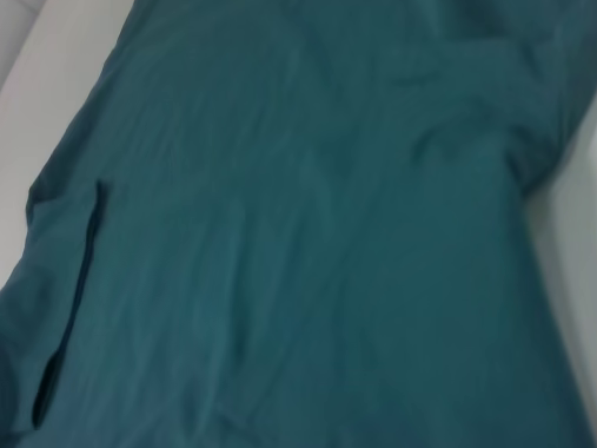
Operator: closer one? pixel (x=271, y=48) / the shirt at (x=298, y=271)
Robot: The shirt at (x=298, y=271).
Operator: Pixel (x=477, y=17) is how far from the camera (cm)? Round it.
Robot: 33 cm.
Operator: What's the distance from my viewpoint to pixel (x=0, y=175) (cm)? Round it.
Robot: 75 cm.
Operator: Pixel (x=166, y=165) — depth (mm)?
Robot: 487 mm.
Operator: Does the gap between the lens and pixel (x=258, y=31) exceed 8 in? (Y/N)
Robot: Y.
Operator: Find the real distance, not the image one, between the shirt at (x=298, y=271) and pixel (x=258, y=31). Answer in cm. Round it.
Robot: 22 cm.
